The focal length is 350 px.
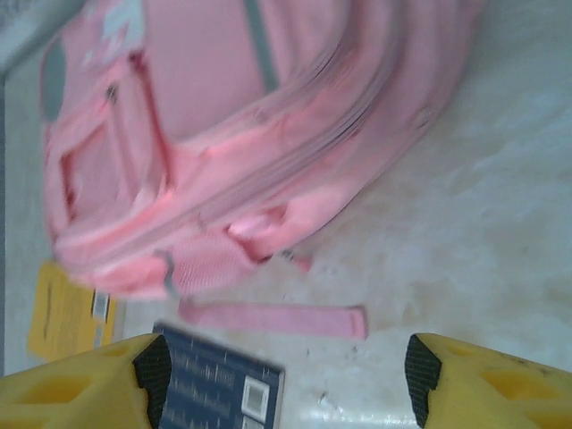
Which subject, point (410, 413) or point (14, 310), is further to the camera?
point (14, 310)

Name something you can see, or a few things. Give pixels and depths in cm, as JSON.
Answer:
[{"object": "blue book", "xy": [215, 389], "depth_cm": 36.8}, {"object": "bag", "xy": [250, 116], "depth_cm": 22.6}]

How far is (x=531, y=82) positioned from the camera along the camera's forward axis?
253mm

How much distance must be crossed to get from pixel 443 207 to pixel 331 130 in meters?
0.12

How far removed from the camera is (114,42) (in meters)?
0.31

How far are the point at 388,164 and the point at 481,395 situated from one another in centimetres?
23.3

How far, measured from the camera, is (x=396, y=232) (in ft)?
0.96

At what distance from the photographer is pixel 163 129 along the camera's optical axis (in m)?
0.26

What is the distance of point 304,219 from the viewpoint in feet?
0.95

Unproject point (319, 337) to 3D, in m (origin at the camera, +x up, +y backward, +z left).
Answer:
(-0.109, -0.321, -0.030)

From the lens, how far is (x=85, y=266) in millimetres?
318

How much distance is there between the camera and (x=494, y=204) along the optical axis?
0.850ft

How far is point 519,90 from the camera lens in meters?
0.26

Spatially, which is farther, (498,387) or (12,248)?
(12,248)

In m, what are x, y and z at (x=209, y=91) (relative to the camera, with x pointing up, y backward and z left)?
(0.086, -0.239, 0.052)

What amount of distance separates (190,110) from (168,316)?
0.28 meters

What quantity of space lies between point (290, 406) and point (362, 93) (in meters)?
0.28

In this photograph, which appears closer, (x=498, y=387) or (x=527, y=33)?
(x=498, y=387)
